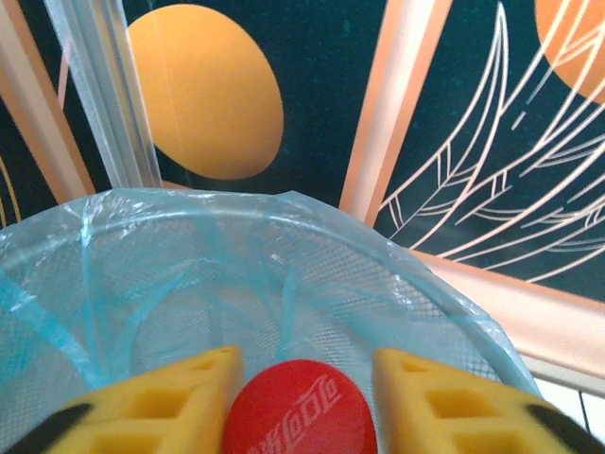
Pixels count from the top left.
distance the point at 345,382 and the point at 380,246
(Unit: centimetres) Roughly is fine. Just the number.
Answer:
11
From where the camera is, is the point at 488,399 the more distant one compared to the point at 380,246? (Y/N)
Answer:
N
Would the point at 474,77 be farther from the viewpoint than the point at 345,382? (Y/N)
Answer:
Y
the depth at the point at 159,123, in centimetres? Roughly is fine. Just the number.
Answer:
39
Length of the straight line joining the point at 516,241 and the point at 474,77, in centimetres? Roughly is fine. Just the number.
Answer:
18
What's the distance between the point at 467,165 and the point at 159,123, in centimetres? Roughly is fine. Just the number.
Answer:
31
